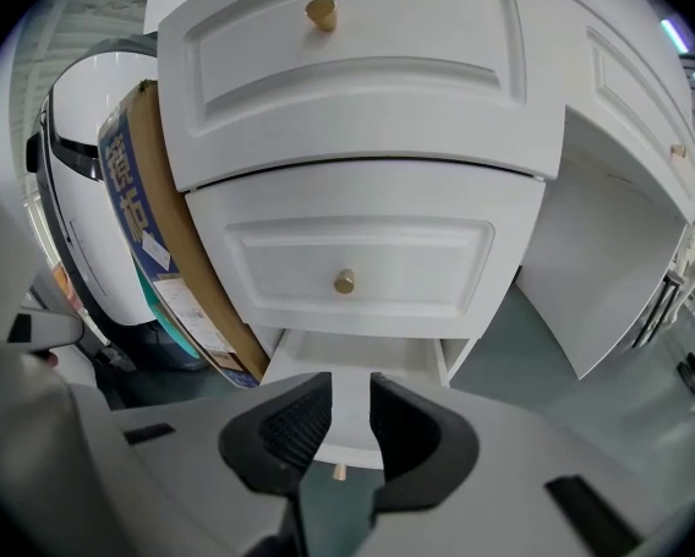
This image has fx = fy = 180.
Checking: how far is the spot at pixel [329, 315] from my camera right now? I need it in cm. Approx. 24.0 cm
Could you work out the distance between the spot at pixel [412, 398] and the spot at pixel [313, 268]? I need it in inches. Approx. 6.3 in
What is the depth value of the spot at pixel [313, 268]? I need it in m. Approx. 0.201 m
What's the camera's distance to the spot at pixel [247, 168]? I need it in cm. Approx. 13.9 cm
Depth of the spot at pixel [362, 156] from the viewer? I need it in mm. Approx. 129 mm
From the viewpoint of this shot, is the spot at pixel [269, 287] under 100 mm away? No
